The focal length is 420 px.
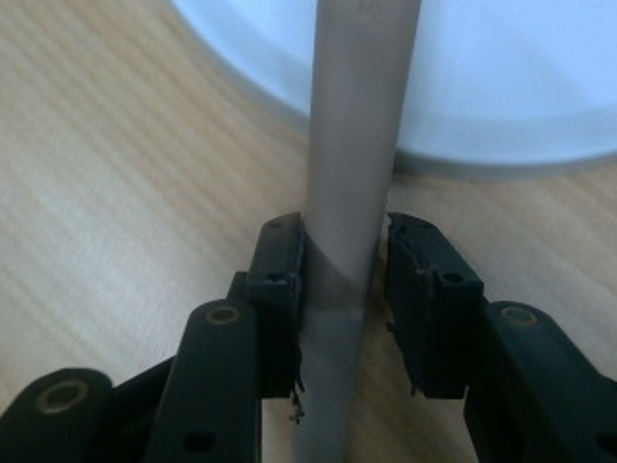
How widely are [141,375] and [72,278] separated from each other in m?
0.062

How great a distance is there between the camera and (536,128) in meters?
0.108

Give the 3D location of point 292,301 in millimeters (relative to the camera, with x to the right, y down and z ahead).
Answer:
(-3, 12, 73)

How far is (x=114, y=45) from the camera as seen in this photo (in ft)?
0.405

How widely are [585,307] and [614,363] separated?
0.051ft

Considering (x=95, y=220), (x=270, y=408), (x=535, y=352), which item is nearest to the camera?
(x=535, y=352)

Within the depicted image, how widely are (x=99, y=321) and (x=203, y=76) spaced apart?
75 millimetres

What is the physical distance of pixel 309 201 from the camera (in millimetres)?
81

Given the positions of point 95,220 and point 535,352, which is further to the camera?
point 95,220

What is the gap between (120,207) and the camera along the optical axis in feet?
0.379

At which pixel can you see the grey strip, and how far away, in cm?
(353, 184), 7.4 cm

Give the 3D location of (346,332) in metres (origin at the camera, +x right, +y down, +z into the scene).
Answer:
(0.008, 0.021, 0.085)

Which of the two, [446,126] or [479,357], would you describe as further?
[446,126]

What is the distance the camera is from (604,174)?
11.7 centimetres

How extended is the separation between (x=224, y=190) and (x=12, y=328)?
2.66 inches

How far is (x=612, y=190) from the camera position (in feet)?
0.380

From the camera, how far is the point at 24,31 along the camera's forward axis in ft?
0.407

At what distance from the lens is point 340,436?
0.091 m
